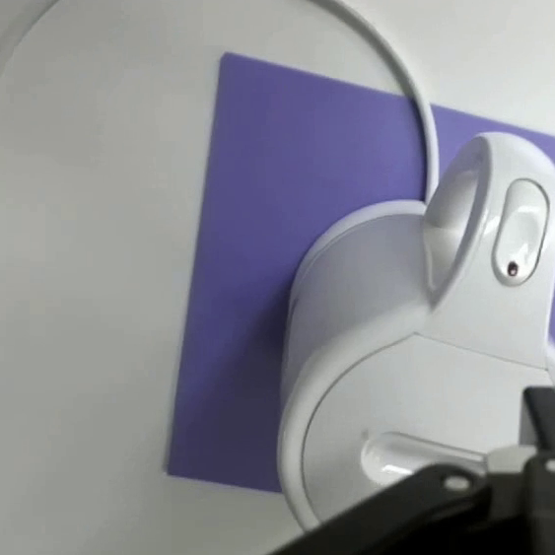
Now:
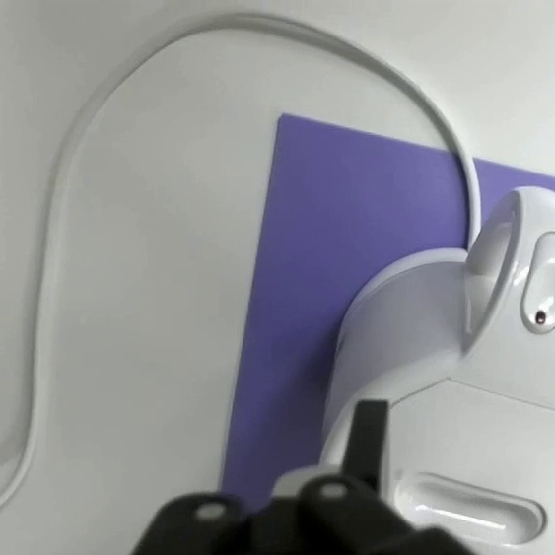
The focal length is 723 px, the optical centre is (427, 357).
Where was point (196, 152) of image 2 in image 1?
[132, 94]
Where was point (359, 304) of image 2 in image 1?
[311, 260]
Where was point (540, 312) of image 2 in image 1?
[512, 264]
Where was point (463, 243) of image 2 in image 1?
[421, 195]
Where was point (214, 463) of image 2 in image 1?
[161, 432]
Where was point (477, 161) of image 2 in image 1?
[434, 107]
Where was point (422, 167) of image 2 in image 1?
[376, 113]
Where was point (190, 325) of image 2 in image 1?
[131, 283]
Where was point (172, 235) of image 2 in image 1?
[107, 185]
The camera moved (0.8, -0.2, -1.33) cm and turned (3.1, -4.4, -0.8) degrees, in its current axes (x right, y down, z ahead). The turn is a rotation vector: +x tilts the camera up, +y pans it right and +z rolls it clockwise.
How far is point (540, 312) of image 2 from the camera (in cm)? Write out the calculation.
Match in image 1: (512, 264)
Lens distortion: small
Corrected for the turn = (512, 264) rotated by (-3.1, 4.4, 0.8) degrees = (569, 304)
Parallax in x = 569 - 540 = 29 px
Pixels from centre = 569 - 427 = 142 px
Depth = (focal length * move right - pixels from centre * move ahead) / parallax = (723 * 0.8 - 142 * (-1.33)) / 29 = (578.4 - (-188.86)) / 29 = 767.26 / 29 = 26.5 cm
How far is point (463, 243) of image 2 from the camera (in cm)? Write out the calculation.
Match in image 1: (421, 195)
Lens distortion: small
Corrected for the turn = (421, 195) rotated by (-3.1, 4.4, 0.8) degrees = (478, 236)
Parallax in x = 478 - 463 = 15 px
Pixels from centre = 478 - 427 = 51 px
Depth = (focal length * move right - pixels from centre * move ahead) / parallax = (723 * 0.8 - 51 * (-1.33)) / 15 = (578.4 - (-67.83)) / 15 = 646.23 / 15 = 43.1 cm
